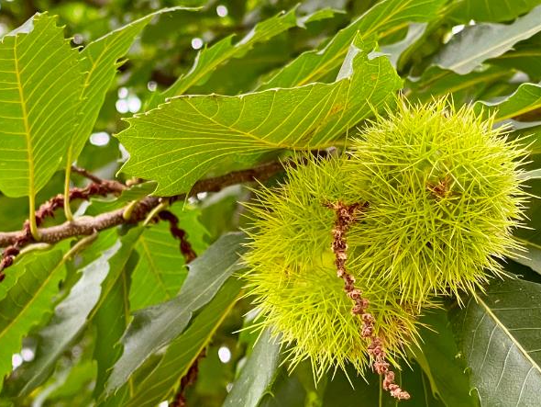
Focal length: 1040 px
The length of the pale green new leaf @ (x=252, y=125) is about 87 mm.
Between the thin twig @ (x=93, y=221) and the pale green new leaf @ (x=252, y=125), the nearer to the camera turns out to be the pale green new leaf.
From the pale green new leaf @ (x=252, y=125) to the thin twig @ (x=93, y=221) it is 145 mm.
